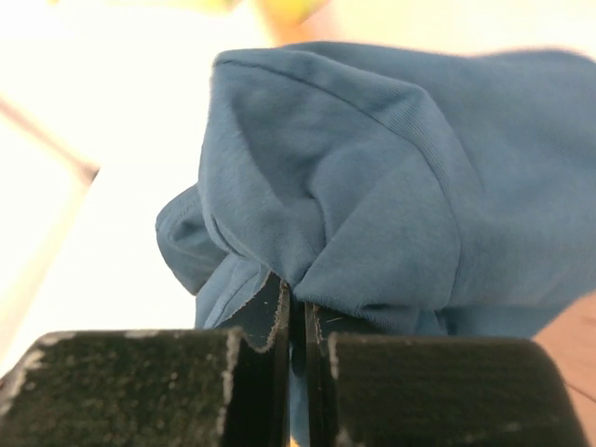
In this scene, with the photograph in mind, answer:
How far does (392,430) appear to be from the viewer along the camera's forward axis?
0.030 meters

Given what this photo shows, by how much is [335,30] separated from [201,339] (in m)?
0.605

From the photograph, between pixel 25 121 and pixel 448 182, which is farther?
pixel 25 121

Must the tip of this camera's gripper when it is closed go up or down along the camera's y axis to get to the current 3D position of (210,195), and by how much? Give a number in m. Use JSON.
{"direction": "up", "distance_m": 0.027}

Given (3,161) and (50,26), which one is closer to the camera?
(50,26)

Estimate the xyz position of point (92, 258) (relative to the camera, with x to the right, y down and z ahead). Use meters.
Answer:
(-0.430, 0.067, 0.742)

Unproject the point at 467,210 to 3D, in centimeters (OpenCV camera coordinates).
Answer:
(4.9, -0.4, 10.6)

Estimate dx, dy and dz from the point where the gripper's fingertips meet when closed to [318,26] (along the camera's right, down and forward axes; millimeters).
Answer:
(27, -319, 399)

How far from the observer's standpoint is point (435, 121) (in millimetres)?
114

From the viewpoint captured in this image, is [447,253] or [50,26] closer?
[447,253]

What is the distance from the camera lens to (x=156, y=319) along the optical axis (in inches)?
23.01

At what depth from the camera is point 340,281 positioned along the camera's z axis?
0.094 metres

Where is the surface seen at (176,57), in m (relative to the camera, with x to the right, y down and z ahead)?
(-0.219, -0.294, 0.630)

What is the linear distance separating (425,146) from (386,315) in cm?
5.3

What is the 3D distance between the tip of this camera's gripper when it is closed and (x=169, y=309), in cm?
49.9

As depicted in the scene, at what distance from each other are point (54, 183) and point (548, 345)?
1.014 meters

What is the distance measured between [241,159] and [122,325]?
0.602 m

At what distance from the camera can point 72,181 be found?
3.000ft

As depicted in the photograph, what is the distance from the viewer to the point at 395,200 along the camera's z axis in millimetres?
105

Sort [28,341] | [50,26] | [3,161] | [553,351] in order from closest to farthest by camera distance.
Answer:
[553,351]
[50,26]
[28,341]
[3,161]

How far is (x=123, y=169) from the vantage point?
0.871 metres

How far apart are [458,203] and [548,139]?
0.059m

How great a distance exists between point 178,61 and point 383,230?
65.6 centimetres

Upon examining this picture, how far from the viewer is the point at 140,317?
23.74 inches

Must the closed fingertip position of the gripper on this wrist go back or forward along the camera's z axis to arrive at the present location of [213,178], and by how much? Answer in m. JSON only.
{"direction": "back", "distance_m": 0.033}

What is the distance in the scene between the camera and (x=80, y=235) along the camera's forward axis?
2.638 ft

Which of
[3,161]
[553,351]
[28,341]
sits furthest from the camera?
[3,161]
